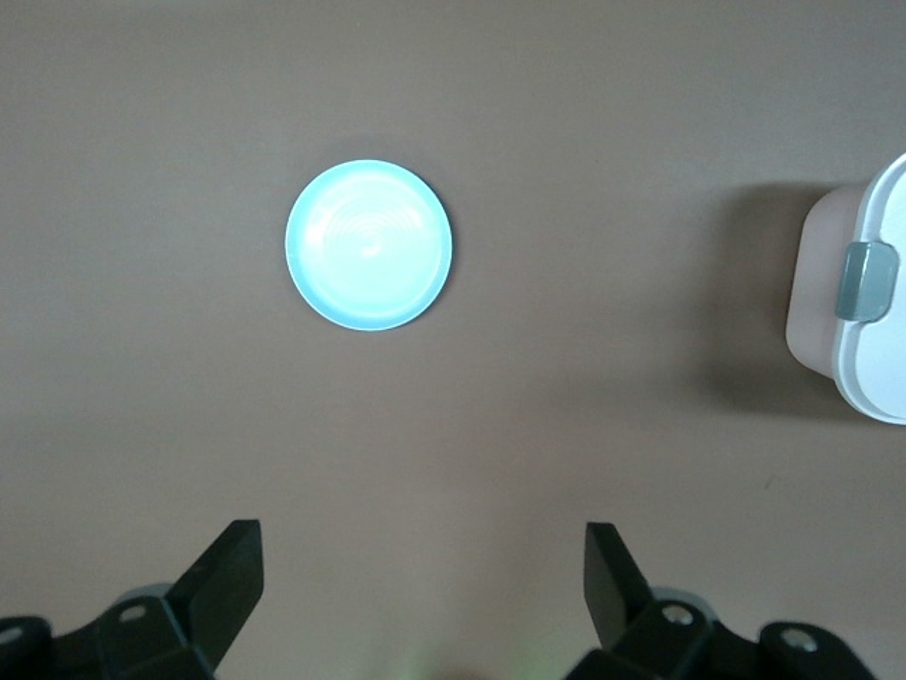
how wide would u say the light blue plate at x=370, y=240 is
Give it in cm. around 18.3 cm
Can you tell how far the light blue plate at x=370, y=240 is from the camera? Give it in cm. around 61.0 cm
